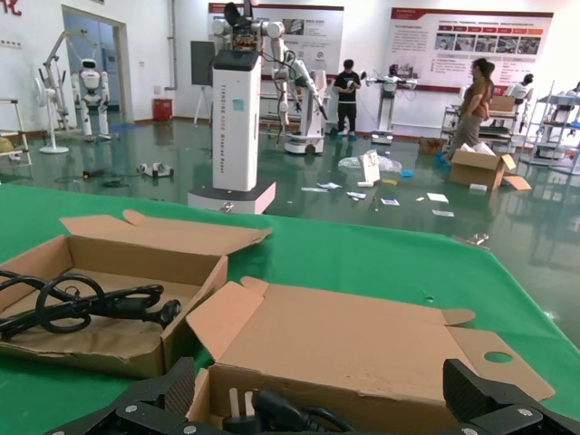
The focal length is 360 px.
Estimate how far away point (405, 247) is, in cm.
69.4
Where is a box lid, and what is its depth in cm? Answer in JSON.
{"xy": [192, 236], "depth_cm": 63.6}
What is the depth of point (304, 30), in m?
6.445
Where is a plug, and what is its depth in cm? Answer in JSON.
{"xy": [238, 420], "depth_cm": 26.6}
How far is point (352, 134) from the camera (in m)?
6.331
